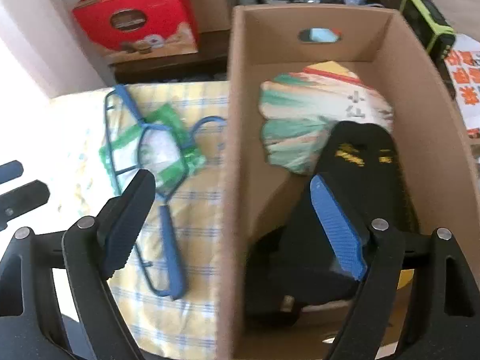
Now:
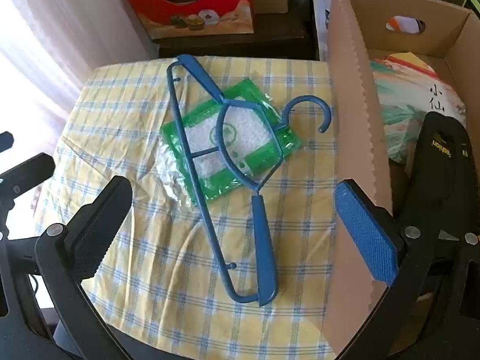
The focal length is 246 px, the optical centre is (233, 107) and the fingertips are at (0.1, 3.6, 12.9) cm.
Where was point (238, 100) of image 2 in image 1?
[156, 124]
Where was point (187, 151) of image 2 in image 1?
[113, 169]
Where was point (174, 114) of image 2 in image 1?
[106, 138]
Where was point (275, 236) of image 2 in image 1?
[184, 240]
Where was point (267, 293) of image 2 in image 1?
[176, 289]
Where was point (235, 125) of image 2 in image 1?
[152, 146]
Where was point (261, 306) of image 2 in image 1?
[175, 300]
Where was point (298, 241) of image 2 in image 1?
[204, 245]
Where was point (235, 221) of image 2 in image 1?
[153, 227]
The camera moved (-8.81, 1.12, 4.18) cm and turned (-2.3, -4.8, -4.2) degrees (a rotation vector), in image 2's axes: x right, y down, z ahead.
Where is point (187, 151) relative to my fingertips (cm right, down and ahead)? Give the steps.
Match in image 1: (113, 169)
Lens distortion: too large to triangulate
Depth by eye: about 26.4 cm
Right of the camera: about -5.1 cm
Down from the camera: about 4.8 cm
Offset = (right, down, depth) - fingertips = (-5.1, 4.8, 26.4) - (0.1, 3.6, 12.9) = (-5.2, 1.2, 13.5) cm
Would the fingertips close on that exact spot? no
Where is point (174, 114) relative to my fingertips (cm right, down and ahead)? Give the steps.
Match in image 1: (106, 138)
Lens distortion: too large to triangulate
Depth by eye: about 29.6 cm
Right of the camera = (x - centre x) * depth / focal length = (174 - 233) * 29.6 / 246 = -7.1 cm
Down from the camera = (y - centre y) * depth / focal length = (114 - 107) * 29.6 / 246 = 0.8 cm
Offset = (right, down, depth) - fingertips = (-7.1, 0.8, 29.6) - (0.1, 3.6, 12.9) = (-7.2, -2.8, 16.7) cm
Would the fingertips close on that exact spot? no
